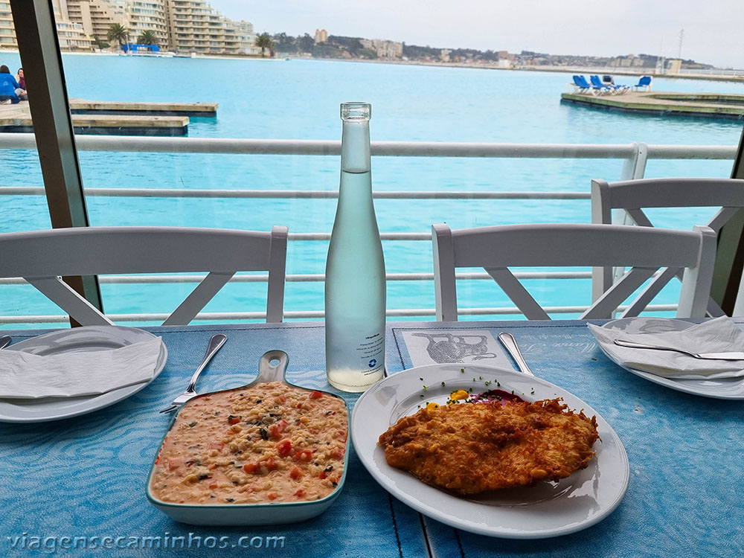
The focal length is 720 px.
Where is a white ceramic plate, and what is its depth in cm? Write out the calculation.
Position in the image: (501, 504)
Edge pixels: (353, 411), (617, 504)
Apparent span = sqrt((617 - 353)**2 + (504 - 411)**2) = 280 px
Physical span ~ 25.1 cm
Depth = focal length * physical span / apparent span = 720 * 25.1 / 280 = 64.5 cm
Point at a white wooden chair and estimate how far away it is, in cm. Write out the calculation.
Position in the image: (576, 254)
Edge pixels: (434, 259), (713, 263)
Apparent span = sqrt((713 - 434)**2 + (263 - 259)**2) = 279 px
Physical span ~ 45.0 cm
Depth = focal length * physical span / apparent span = 720 * 45.0 / 279 = 116.1 cm
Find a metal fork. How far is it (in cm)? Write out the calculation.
Position in the image: (193, 382)
Edge pixels: (170, 412), (222, 335)
Apparent span = sqrt((222 - 170)**2 + (412 - 335)**2) = 93 px
Physical span ~ 11.2 cm
Depth = focal length * physical span / apparent span = 720 * 11.2 / 93 = 86.7 cm
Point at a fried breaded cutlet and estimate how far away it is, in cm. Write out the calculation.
Position in the image: (491, 444)
Edge pixels: (379, 444), (598, 437)
Apparent span = sqrt((598 - 379)**2 + (444 - 437)**2) = 219 px
Physical span ~ 20.2 cm
Depth = focal length * physical span / apparent span = 720 * 20.2 / 219 = 66.4 cm
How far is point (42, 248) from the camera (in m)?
1.098
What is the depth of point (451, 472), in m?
0.638
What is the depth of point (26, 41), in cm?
170.5
